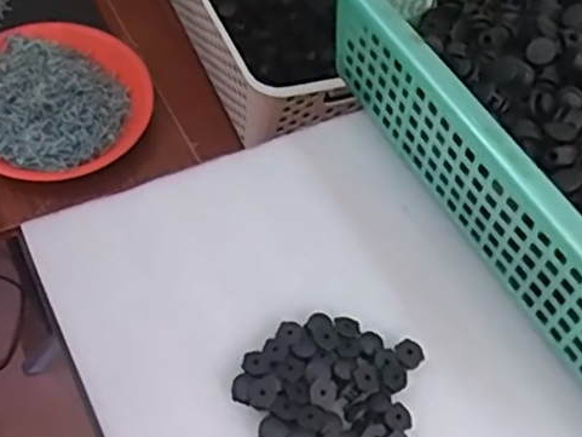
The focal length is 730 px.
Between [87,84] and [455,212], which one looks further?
[87,84]

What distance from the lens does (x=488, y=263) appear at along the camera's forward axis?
1.345 feet

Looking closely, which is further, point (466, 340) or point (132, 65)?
point (132, 65)

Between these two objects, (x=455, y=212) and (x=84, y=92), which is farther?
(x=84, y=92)

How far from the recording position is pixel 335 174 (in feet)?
1.440

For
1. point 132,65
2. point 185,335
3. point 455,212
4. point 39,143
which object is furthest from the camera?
point 132,65

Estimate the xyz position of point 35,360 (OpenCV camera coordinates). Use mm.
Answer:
(-395, 219, 1085)

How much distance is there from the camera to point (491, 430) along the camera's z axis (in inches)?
14.33

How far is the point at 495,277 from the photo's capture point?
405 mm

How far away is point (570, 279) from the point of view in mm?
353

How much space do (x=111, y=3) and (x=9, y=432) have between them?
654 millimetres

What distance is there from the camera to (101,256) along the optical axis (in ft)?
1.288

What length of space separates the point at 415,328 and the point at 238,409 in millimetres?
102

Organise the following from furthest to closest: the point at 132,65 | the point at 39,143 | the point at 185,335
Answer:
the point at 132,65, the point at 39,143, the point at 185,335

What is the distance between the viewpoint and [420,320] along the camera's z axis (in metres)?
0.392

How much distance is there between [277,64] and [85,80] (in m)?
0.192

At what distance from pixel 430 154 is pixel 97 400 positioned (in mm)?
223

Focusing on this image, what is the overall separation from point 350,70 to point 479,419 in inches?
8.61

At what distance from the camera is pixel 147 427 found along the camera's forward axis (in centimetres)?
35.0

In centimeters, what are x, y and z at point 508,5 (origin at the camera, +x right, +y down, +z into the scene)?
(14.6, -14.4, 52.6)

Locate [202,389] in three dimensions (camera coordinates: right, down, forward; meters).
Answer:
(-0.044, 0.085, 0.360)

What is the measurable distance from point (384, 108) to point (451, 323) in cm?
13.6

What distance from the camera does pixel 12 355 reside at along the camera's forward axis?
108.6cm
